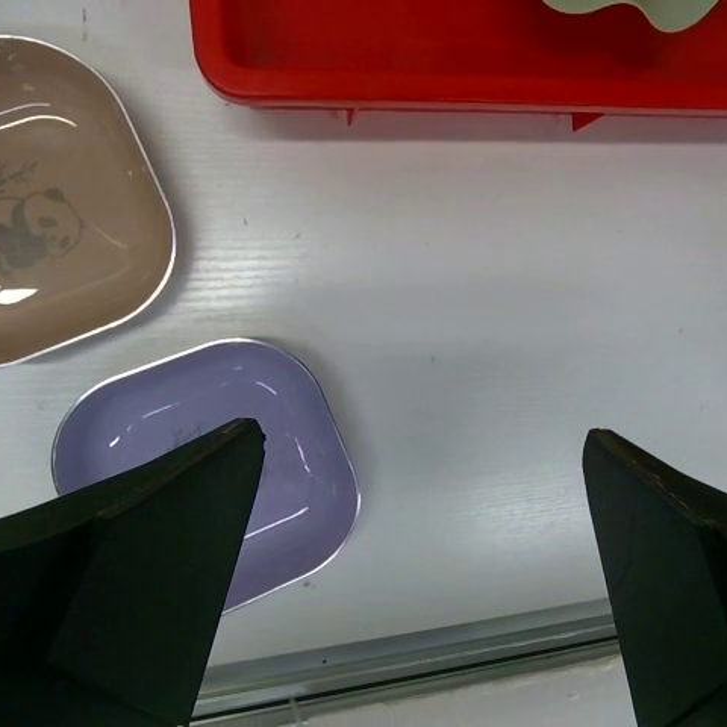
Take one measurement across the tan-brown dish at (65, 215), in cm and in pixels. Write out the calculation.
Real span ≈ 14.1 cm
Edges: (67, 53), (67, 343)
Span in the image = 343 − 53 = 290 px
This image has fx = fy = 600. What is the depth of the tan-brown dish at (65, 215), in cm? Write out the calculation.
Distance = focal length × real span / span in the image = 600 × 14.1 / 290 = 29.2 cm
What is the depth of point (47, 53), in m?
0.283
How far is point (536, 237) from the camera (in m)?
0.390
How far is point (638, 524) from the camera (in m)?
0.107
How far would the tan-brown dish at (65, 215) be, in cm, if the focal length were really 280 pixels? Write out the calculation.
Distance = focal length × real span / span in the image = 280 × 14.1 / 290 = 13.6 cm
